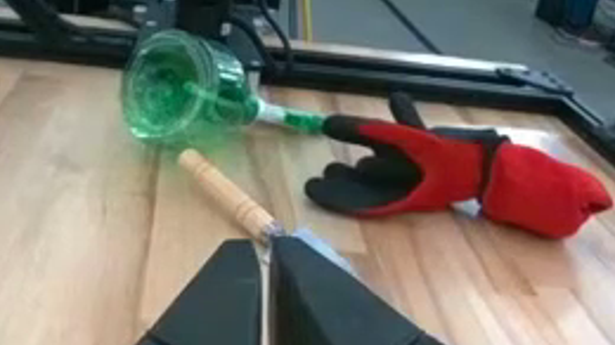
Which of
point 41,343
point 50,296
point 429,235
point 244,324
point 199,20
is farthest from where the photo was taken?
point 199,20

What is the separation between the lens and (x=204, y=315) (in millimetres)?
78

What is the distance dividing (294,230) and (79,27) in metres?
0.397

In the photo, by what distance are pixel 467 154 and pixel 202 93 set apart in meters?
0.185

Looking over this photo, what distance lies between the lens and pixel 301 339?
0.276 ft

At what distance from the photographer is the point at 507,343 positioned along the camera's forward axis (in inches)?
16.87

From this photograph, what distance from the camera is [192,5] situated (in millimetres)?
708

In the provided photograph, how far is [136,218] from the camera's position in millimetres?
474

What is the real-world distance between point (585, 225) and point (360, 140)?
178 millimetres

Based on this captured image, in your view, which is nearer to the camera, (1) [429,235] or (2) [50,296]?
(2) [50,296]

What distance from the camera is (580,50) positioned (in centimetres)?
515.7

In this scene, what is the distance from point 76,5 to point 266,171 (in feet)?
2.561

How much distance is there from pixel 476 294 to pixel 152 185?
219 mm

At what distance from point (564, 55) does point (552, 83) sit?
4344mm

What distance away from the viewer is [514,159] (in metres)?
0.536

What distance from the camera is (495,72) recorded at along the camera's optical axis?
2.856 feet

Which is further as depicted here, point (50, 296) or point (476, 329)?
point (476, 329)

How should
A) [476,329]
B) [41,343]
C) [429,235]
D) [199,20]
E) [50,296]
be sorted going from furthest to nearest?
[199,20]
[429,235]
[476,329]
[50,296]
[41,343]

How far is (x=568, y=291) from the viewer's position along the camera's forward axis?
491mm

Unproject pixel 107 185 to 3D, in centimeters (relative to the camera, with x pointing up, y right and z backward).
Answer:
(-0.9, -13.6, -50.7)

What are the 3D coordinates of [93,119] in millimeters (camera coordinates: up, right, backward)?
(43, -175, -606)

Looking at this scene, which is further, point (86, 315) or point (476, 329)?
point (476, 329)

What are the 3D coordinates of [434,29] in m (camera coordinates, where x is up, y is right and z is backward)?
(0.937, 0.802, -5.127)
